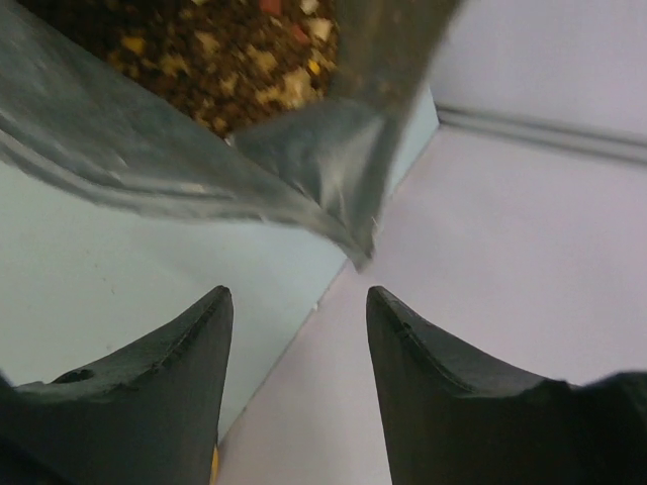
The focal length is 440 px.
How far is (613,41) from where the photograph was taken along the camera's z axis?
1.637ft

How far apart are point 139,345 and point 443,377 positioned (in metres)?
0.063

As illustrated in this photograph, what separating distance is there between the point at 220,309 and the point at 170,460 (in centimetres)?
5.2

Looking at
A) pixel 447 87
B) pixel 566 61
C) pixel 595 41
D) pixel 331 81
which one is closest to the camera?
pixel 331 81

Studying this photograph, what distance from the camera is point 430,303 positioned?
1.945 feet

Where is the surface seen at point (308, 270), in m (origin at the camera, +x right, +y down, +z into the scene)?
(-0.021, 0.037, 0.582)

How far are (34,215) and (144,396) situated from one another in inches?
11.82

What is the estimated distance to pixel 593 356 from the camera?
19.50 inches

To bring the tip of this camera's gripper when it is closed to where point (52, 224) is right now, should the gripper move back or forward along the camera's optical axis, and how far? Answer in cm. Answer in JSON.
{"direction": "forward", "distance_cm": 16.4}

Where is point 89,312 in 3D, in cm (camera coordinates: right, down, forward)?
(-20.1, 6.0, 36.1)

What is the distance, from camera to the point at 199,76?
0.749 ft

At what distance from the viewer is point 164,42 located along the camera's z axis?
0.210m

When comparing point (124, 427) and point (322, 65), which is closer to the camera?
point (124, 427)

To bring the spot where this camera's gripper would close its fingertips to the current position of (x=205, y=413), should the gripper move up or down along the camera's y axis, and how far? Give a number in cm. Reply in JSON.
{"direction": "down", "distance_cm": 2.5}

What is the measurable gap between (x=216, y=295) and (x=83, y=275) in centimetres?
26.8

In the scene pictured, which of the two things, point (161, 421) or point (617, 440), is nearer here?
point (617, 440)

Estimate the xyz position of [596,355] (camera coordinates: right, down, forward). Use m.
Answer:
(0.302, 0.125, 0.495)

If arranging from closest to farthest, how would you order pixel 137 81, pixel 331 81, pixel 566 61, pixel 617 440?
1. pixel 617 440
2. pixel 137 81
3. pixel 331 81
4. pixel 566 61

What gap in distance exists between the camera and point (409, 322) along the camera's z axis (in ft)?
0.351

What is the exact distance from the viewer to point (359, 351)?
1.946ft

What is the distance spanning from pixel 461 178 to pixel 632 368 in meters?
0.328

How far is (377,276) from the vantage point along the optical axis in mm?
639

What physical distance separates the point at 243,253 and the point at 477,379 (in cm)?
42.0

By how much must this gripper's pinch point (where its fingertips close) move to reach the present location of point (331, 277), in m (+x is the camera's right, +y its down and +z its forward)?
(0.019, 0.032, 0.478)

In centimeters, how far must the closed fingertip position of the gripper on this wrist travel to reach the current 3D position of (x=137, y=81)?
13.8

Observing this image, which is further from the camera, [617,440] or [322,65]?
[322,65]

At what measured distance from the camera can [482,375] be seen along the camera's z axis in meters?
0.075
